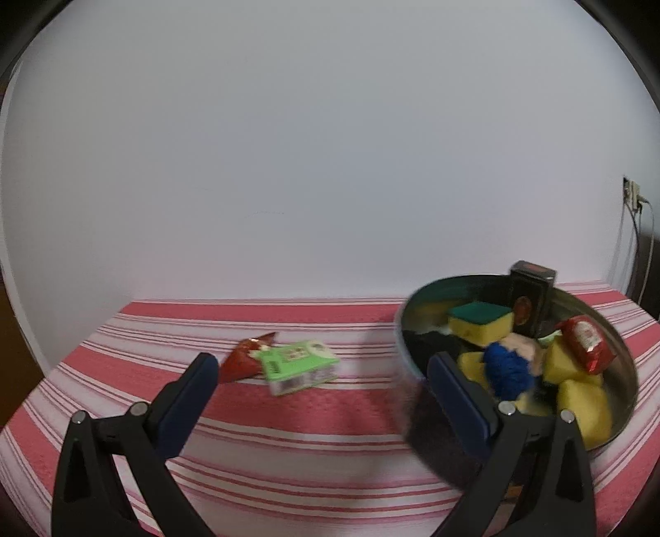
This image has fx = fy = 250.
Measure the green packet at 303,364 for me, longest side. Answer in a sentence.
Judging from the image, the green packet at 303,364 is about 6.9 cm long.
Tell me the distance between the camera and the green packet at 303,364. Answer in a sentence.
The distance between the lens and the green packet at 303,364 is 22.5 cm.
